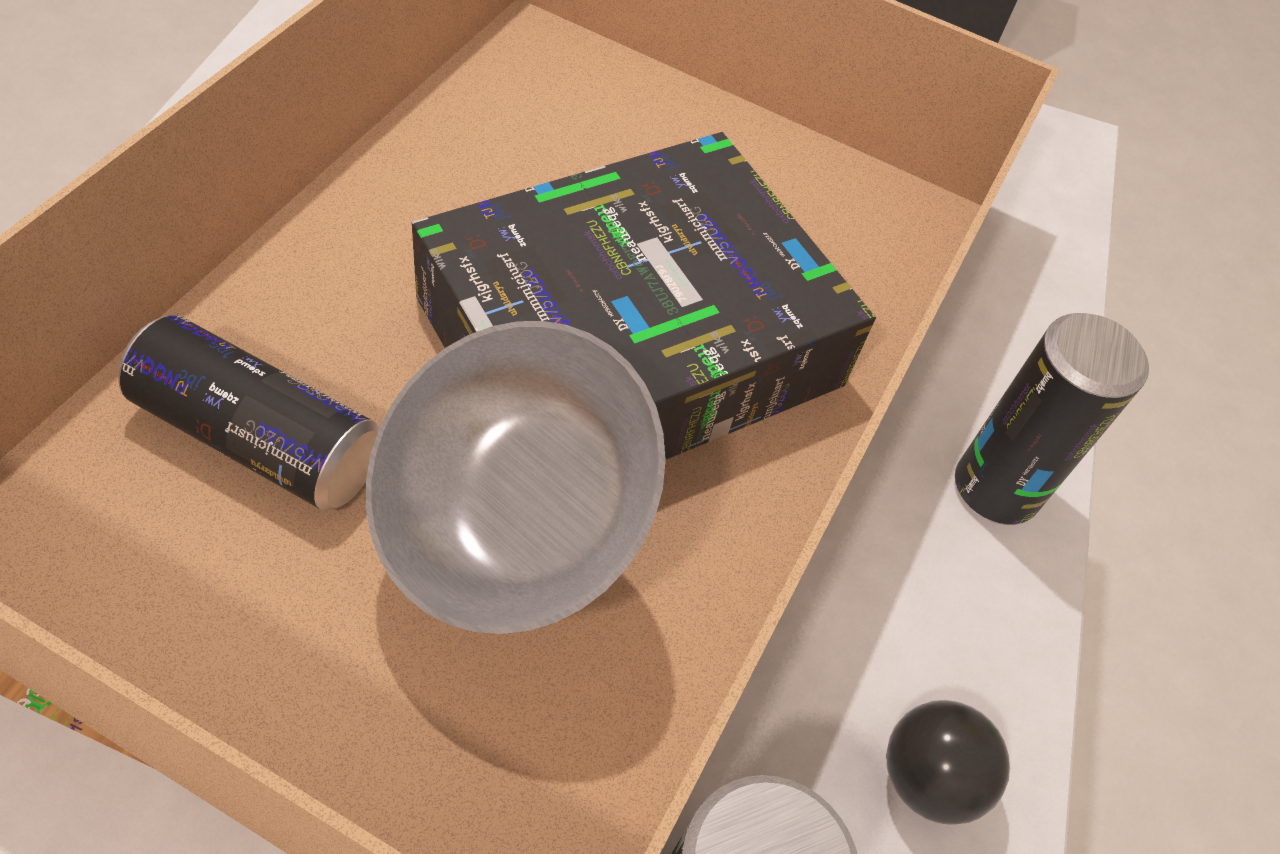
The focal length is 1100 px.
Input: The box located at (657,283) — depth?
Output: Roughly 0.619 m
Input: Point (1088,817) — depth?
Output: Roughly 1.182 m
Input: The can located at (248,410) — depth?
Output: Roughly 0.557 m
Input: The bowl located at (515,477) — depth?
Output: Roughly 0.543 m
